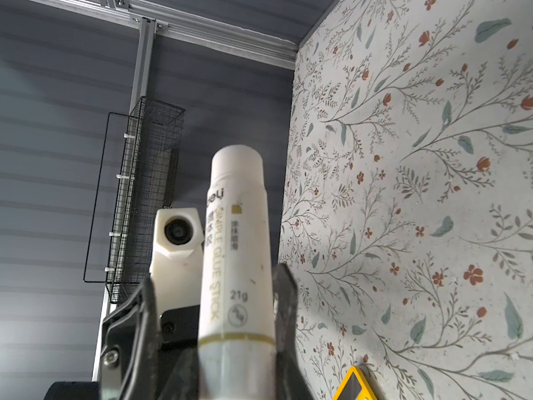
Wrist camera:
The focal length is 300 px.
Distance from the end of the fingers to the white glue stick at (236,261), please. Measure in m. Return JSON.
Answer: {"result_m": 0.033}
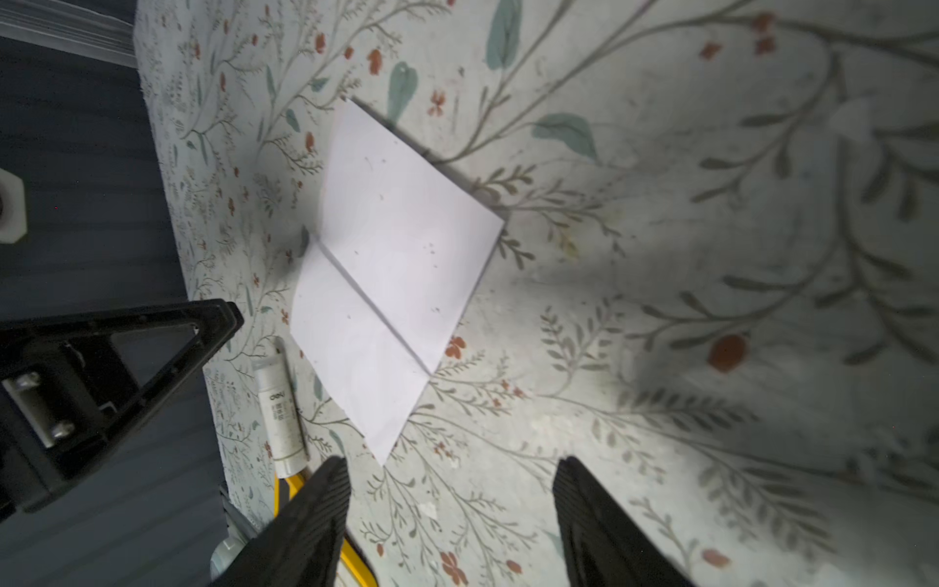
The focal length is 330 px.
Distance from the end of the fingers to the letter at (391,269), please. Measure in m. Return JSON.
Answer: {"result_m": 0.109}
